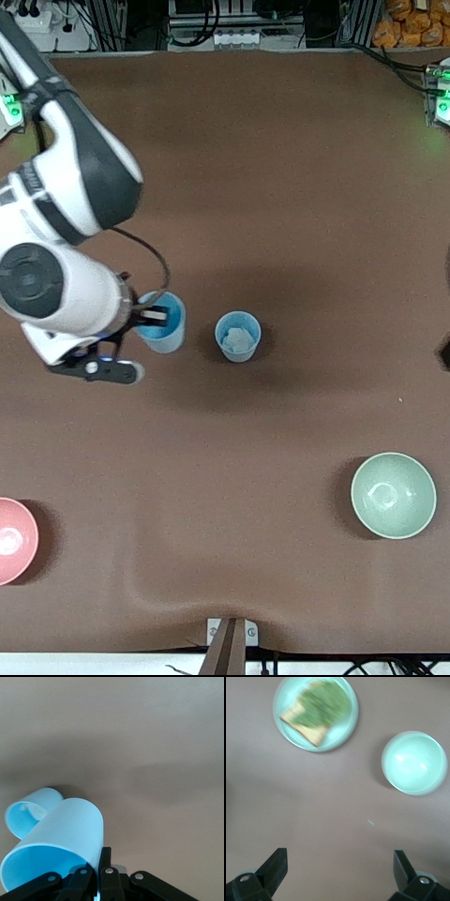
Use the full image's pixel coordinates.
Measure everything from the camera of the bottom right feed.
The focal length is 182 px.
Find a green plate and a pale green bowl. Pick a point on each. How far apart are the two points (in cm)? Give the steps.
Green plate: pixel (341, 730), depth ≈ 45.1 cm
Pale green bowl: pixel (415, 762), depth ≈ 44.0 cm
Gap in the image plane ≈ 19.9 cm
Depth gap = 45.1 - 44.0 = 1.1 cm
Straight-line distance = √(gap in the image plane² + depth gap²) = √(19.9² + 1.1²) = 19.9 cm
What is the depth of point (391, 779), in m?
0.41
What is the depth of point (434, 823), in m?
0.46
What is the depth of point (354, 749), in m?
0.46
